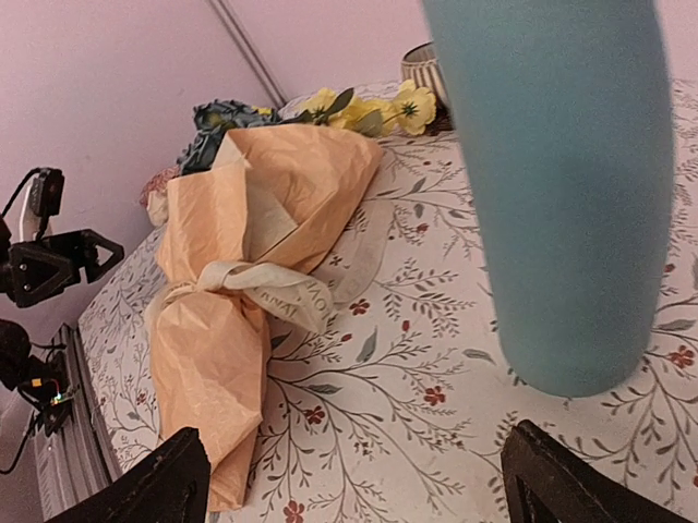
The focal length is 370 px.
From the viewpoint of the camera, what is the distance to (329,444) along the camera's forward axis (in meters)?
0.232

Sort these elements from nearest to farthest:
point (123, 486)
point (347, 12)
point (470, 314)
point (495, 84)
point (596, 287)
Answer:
point (123, 486)
point (495, 84)
point (596, 287)
point (470, 314)
point (347, 12)

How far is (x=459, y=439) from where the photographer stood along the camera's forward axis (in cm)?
19.7

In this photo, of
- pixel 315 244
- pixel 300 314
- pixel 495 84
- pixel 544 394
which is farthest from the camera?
pixel 315 244

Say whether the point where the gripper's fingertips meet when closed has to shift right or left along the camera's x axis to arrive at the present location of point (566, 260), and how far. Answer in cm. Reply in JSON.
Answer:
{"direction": "right", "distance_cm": 7.4}

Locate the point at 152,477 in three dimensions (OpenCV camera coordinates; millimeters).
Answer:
(-45, 49, 65)

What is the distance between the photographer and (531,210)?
10.8 centimetres

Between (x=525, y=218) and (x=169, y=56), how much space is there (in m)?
0.832

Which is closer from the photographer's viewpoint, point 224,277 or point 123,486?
point 123,486

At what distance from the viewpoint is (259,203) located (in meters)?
0.323

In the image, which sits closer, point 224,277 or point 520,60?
point 520,60

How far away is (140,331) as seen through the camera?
445mm

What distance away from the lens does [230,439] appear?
0.686 ft

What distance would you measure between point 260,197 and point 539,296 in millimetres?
253

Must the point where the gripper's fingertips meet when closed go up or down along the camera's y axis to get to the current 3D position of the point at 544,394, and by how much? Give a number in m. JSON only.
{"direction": "down", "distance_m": 0.028}

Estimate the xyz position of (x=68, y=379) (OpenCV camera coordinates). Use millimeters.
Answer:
(-453, 192, 454)

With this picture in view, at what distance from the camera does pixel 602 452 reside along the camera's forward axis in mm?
150

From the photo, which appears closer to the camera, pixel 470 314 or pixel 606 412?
pixel 606 412

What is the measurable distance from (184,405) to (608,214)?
0.851 ft

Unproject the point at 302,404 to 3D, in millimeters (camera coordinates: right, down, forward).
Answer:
(-36, 109, 264)

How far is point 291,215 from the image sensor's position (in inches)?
13.47

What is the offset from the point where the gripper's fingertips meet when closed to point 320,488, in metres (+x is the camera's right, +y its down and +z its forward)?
(-0.022, 0.098, 0.118)

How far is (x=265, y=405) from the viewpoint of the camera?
27.7 cm

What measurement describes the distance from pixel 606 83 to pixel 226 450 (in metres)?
0.260

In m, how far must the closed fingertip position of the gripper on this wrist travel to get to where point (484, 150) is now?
0.096

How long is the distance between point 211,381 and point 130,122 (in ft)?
2.196

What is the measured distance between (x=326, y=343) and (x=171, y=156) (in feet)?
2.121
